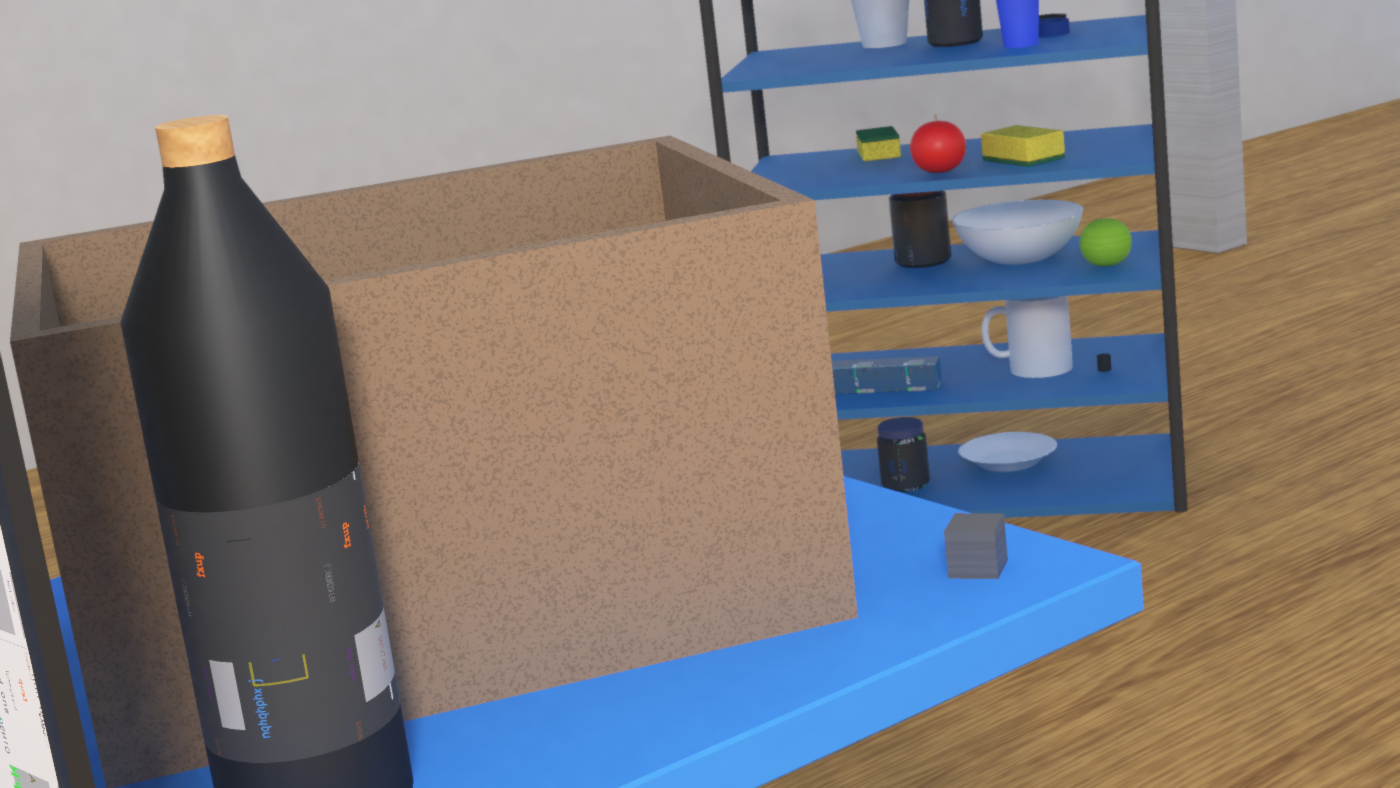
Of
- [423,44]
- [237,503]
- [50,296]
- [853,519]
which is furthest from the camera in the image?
[423,44]

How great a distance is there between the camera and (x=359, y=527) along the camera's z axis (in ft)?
2.987

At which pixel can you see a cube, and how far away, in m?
[976, 546], 1.112 m

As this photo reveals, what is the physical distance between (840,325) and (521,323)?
309.3 cm

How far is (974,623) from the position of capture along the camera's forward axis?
1061 mm

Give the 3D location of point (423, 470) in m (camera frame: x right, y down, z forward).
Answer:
(-0.131, 0.036, 1.001)

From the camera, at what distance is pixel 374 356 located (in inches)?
38.63

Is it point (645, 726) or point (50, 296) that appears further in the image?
point (50, 296)

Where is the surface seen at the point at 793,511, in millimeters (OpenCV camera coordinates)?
(47, 59, 1061)

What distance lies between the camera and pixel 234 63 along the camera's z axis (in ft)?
12.640

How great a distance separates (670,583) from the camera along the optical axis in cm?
105.1

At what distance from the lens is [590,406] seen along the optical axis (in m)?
1.017

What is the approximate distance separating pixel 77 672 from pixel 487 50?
3.105 meters

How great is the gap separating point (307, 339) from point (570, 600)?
229mm

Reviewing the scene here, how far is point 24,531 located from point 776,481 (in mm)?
467

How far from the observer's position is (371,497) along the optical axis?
0.997 m

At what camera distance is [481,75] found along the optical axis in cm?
413.5

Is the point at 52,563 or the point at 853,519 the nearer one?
the point at 853,519
